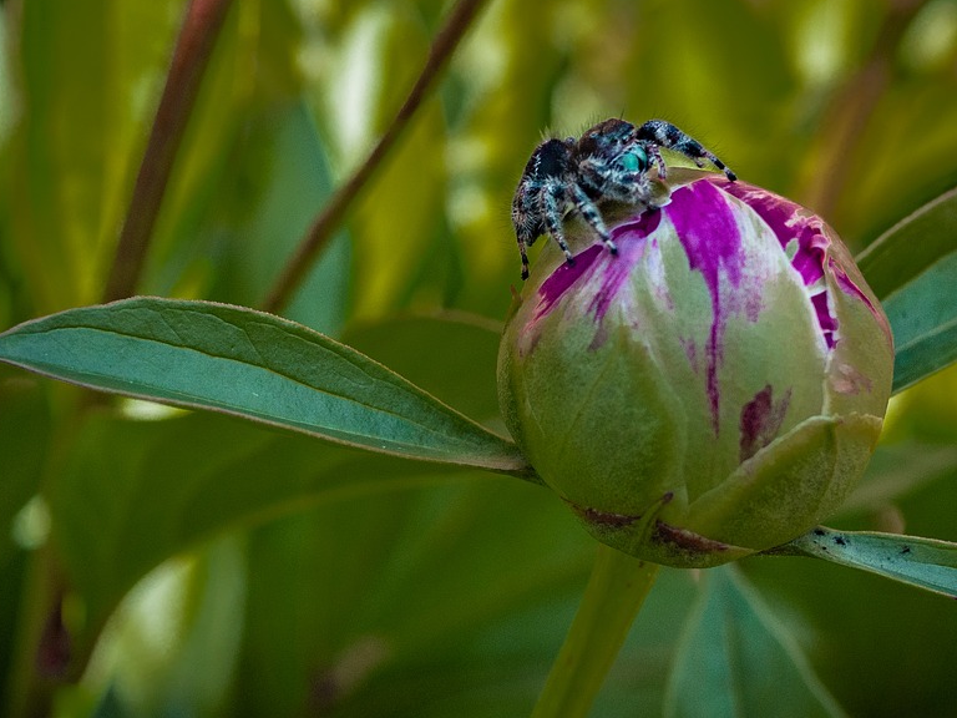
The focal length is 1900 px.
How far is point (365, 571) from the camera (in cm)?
24.1
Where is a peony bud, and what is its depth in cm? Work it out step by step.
Pixel: (699, 374)
Endpoints: (530, 458), (871, 292)
Apparent span = √((871 − 530)² + (458 − 292)²) = 379 px
Physical span ≈ 2.8 cm
Depth = focal length × physical span ÷ apparent span = 1900 × 2.8 ÷ 379 = 14.0 cm
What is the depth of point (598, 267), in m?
0.14
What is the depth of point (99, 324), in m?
0.14
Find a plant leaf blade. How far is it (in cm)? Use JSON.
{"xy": [247, 374], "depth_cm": 14.2}
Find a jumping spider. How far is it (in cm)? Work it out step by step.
Pixel: (593, 178)
Endpoints: (514, 220), (684, 134)
Apparent span = √((684 − 514)² + (220 − 134)²) = 191 px
Physical span ≈ 1.5 cm
Depth = focal length × physical span ÷ apparent span = 1900 × 1.5 ÷ 191 = 14.9 cm
